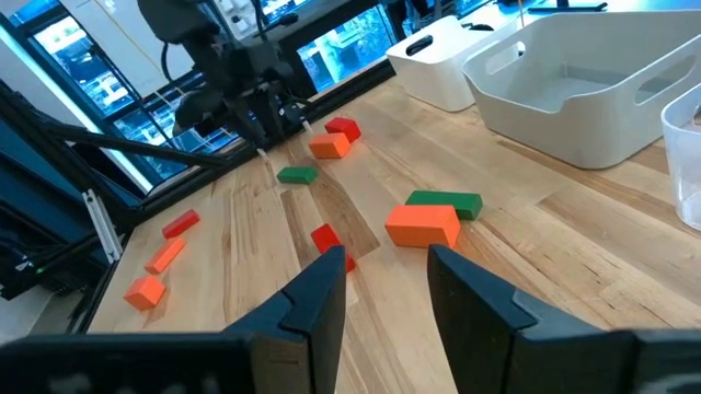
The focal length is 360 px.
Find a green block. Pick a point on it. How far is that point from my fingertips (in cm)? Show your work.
Where the fingertips would meet: pixel (389, 259), depth ≈ 10.9 cm
Green block: pixel (466, 201), depth ≈ 34.0 cm
Forward = object depth - fingertip depth = 34.0 - 10.9 = 23.1 cm
Right of the fingertips ≈ 9.5 cm
Down from the fingertips ≈ -1.5 cm
Distance = sqrt(forward^2 + right^2 + down^2) = sqrt(23.1^2 + 9.5^2 + (-1.5)^2) = 25.0 cm
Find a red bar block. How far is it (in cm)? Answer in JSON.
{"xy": [342, 125], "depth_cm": 59.7}
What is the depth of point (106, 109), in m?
3.327
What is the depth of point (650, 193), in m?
0.279
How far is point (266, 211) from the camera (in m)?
0.536
